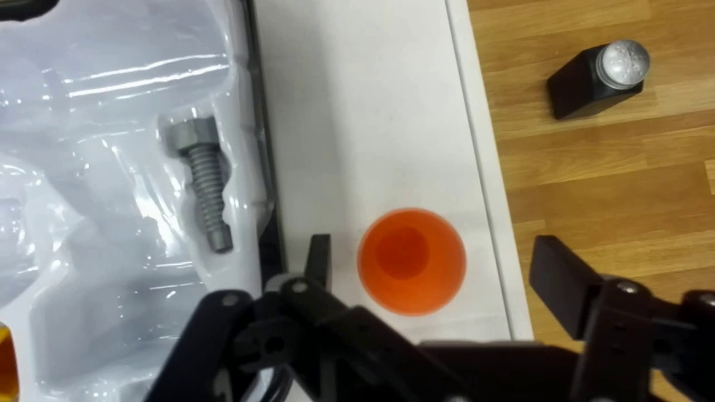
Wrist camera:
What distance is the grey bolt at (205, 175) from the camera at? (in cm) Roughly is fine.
~16 centimetres
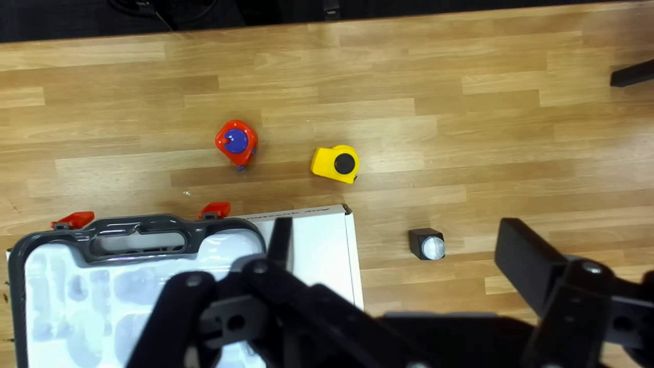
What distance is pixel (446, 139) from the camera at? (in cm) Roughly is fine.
~56 centimetres
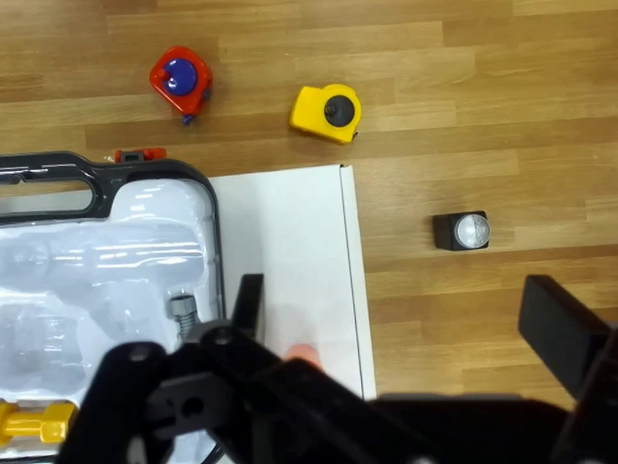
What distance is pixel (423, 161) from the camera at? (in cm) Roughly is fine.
~48 centimetres
